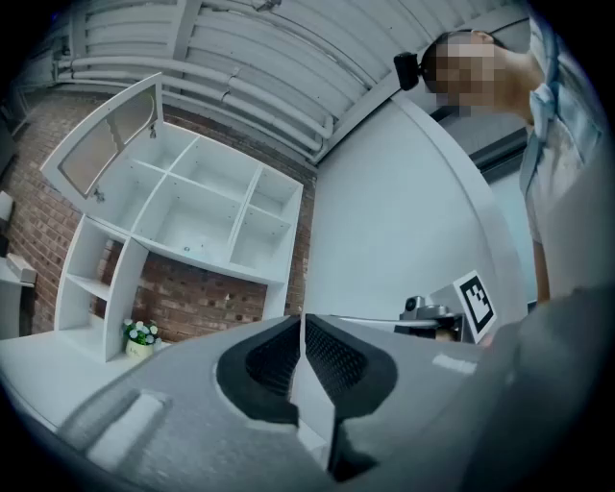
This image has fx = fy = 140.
Query: How far off is the spot at x=296, y=256 from whoever took this picture, in cm? Digits only.
Result: 114.9
Query: I'd like to know the distance between the spot at x=198, y=262 and the spot at x=183, y=180. [cm] Digits only.
Result: 38.8
Query: Which is closest to the camera between the spot at x=187, y=335 and the spot at x=292, y=131?
Result: spot at x=187, y=335
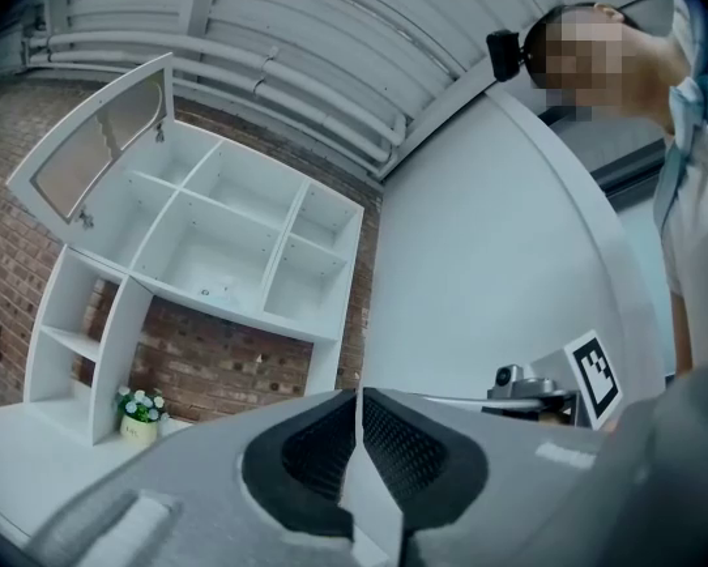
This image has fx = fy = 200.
Query: How far off is the spot at x=272, y=141 from whoever took this picture, in cm? Digits only.
Result: 116.8
Query: I'd like to know the distance between the spot at x=399, y=421 and the spot at x=418, y=254. [cm] Digits only.
Result: 101.2
Query: Which is closest to the camera between the spot at x=252, y=420 and the spot at x=418, y=254?
Result: spot at x=252, y=420
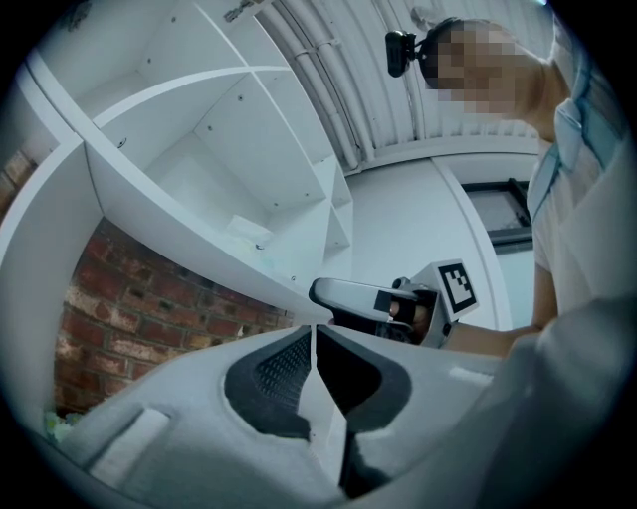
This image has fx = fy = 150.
Query: How far off is the spot at x=451, y=285 from whoever took this picture, in cm? Digits only.
Result: 12.4
Query: I'd like to know the distance between the spot at x=451, y=285 and the spot at x=313, y=213. [cm] Digits only.
Result: 39.9
Query: Which is closest to the camera between the spot at x=370, y=279 and the spot at x=355, y=183?
Result: spot at x=370, y=279
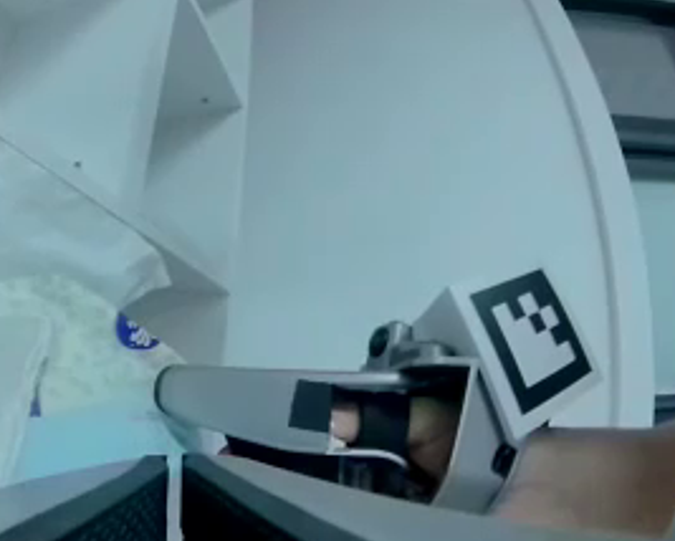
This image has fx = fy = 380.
Query: How far off is the spot at x=233, y=158 from whoever took this picture, in cm? Digits only.
Result: 59.7
Query: I'd like to know the distance between the spot at x=511, y=312 and the spot at x=322, y=251. [cm] Digits only.
Result: 78.1
Query: Which is closest to the camera between the spot at x=286, y=190 and the spot at x=486, y=537?
Result: spot at x=486, y=537
